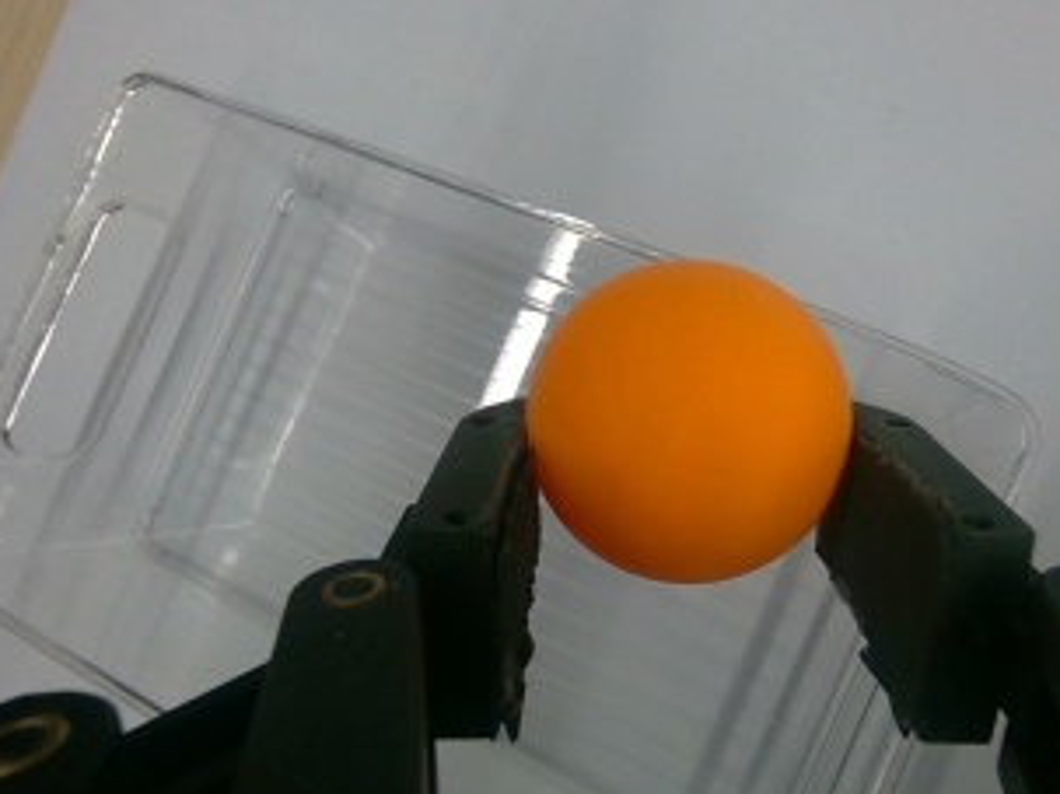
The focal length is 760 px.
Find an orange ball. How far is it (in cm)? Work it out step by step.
Pixel: (690, 403)
Endpoints: (548, 350), (829, 491)
Size in pixels = √((829 − 548)² + (491 − 350)²) = 314 px
True size ≈ 3.5 cm
Depth = focal length × true size / size in pixels = 760 × 3.5 / 314 = 8.5 cm
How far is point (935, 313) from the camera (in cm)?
24.5
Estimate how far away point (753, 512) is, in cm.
8.0
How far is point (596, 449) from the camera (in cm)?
8.1
